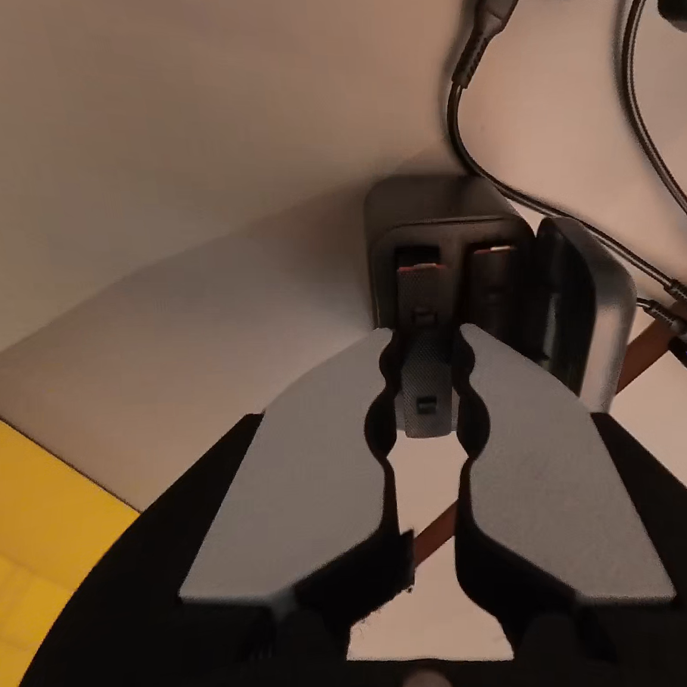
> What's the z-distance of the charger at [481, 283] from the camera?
129 mm
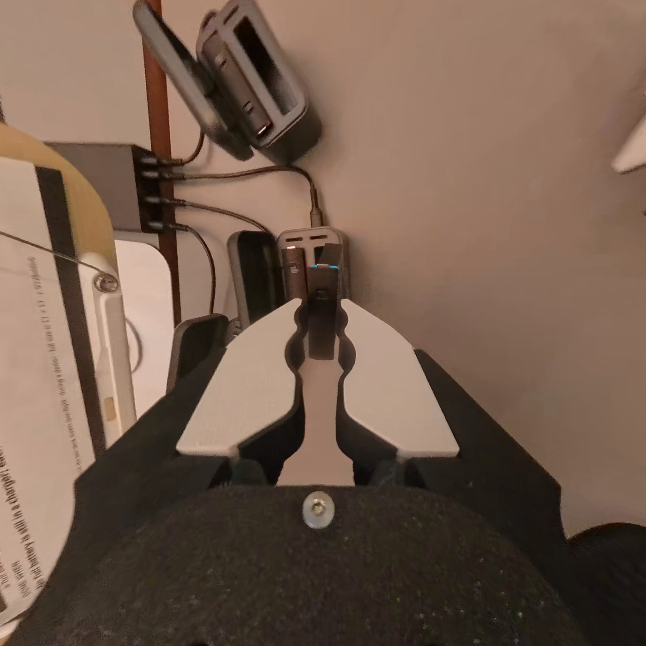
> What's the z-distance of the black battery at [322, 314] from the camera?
139 mm
